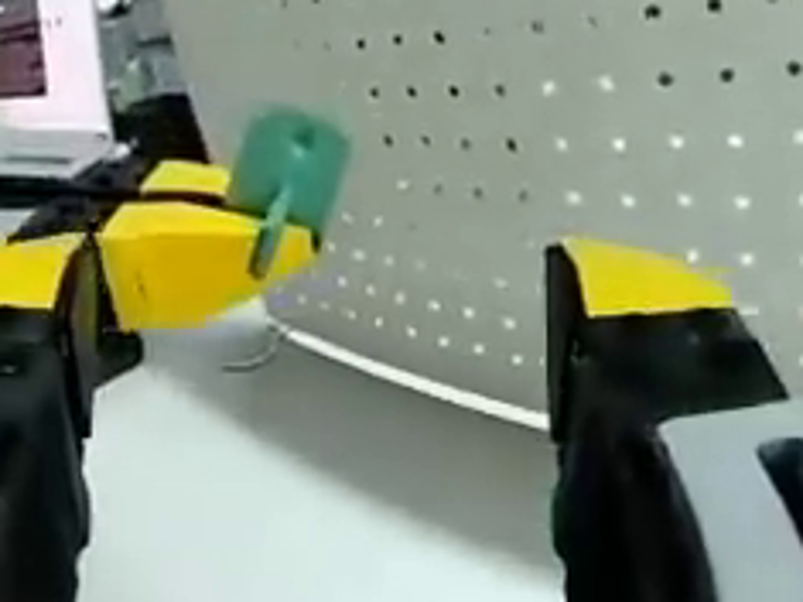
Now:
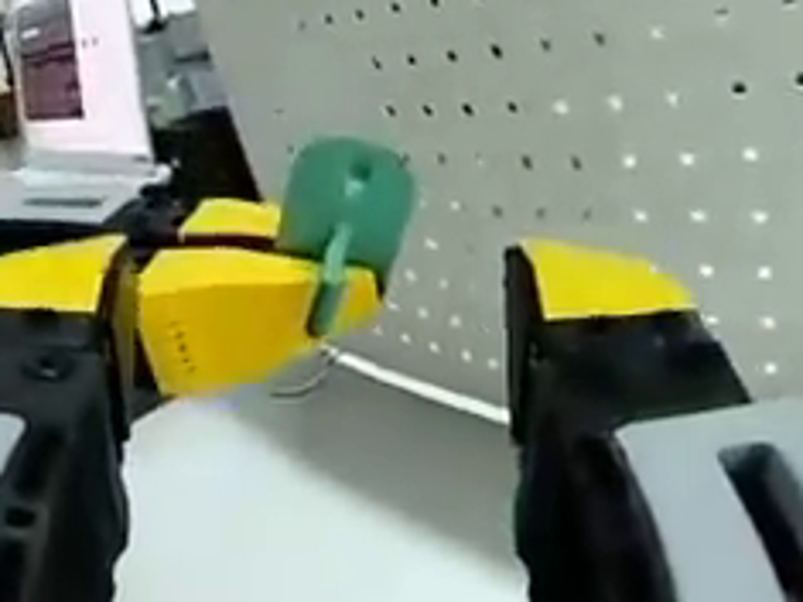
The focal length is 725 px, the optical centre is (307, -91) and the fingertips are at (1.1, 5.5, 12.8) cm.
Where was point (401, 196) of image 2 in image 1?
[336, 161]
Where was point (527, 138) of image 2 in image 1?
[469, 121]
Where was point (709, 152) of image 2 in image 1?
[646, 137]
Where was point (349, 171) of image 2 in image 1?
[293, 139]
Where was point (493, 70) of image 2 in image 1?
[437, 55]
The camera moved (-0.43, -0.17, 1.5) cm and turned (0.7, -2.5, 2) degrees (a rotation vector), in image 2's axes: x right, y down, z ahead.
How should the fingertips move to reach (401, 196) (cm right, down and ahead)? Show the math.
In image 1: (336, 161)
Lens distortion: too large to triangulate
Estimated depth ≈ 13.8 cm
Right of the camera ≈ 1.9 cm
Down from the camera ≈ 5.8 cm
Offset = (right, down, depth) − fingertips = (1.9, 5.8, 13.8) − (1.1, 5.5, 12.8) = (0.8, 0.3, 1.0) cm
Between the fingers? maybe
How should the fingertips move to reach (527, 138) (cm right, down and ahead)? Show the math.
In image 1: (469, 121)
Lens distortion: too large to triangulate
Estimated depth ≈ 28.8 cm
Right of the camera ≈ 9.4 cm
Down from the camera ≈ 9.7 cm
Offset = (right, down, depth) − fingertips = (9.4, 9.7, 28.8) − (1.1, 5.5, 12.8) = (8.3, 4.2, 16.0) cm
Between the fingers? no
